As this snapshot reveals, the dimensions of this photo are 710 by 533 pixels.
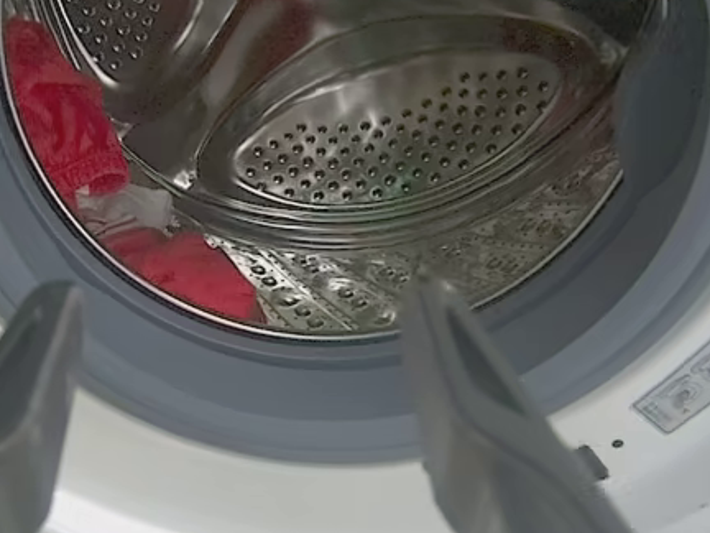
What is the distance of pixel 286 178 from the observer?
2.470ft

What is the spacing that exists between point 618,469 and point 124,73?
516 mm

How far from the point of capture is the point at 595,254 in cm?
39.7

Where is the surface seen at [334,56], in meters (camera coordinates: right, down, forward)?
(-0.019, -0.178, 0.693)

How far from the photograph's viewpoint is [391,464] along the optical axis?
0.41 meters

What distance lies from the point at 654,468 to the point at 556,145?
391 mm

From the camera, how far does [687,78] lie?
334 mm

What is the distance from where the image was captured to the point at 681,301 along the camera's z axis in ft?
1.17

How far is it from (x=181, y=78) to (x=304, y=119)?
114mm

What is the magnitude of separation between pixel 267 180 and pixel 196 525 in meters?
0.39

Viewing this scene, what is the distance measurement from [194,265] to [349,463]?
0.17m

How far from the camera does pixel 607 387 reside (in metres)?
0.39

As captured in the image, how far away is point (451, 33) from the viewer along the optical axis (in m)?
0.69

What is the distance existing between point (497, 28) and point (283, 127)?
19.8 cm

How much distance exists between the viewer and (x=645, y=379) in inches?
14.98

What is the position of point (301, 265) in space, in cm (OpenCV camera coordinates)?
(-5.0, -0.1, 73.4)

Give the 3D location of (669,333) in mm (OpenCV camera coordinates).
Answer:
(134, 29, 368)

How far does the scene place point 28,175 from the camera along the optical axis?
412mm
